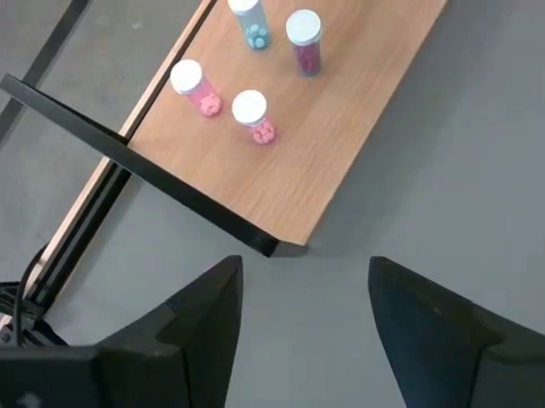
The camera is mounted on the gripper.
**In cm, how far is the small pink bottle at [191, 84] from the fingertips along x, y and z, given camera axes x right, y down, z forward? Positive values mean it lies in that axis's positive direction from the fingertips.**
[-7.5, -11.6, 17.9]

